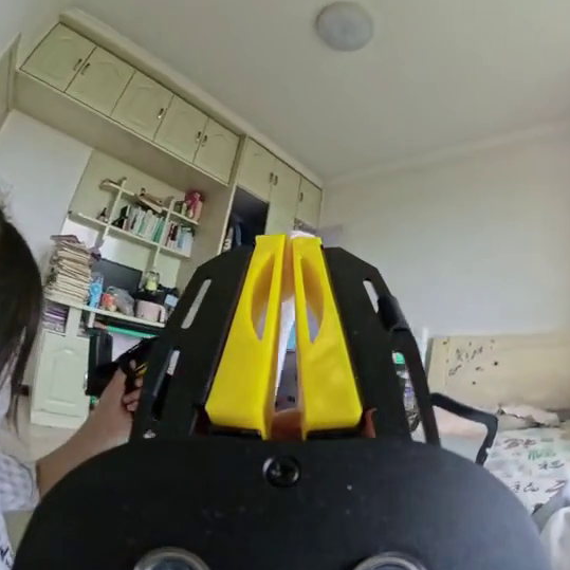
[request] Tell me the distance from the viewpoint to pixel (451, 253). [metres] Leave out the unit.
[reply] 2.59
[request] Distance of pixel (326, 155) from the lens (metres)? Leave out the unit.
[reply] 3.31
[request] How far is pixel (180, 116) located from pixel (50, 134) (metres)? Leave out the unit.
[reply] 1.33
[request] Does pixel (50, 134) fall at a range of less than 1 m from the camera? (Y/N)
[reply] N
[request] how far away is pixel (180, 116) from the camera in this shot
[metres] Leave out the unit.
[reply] 2.47
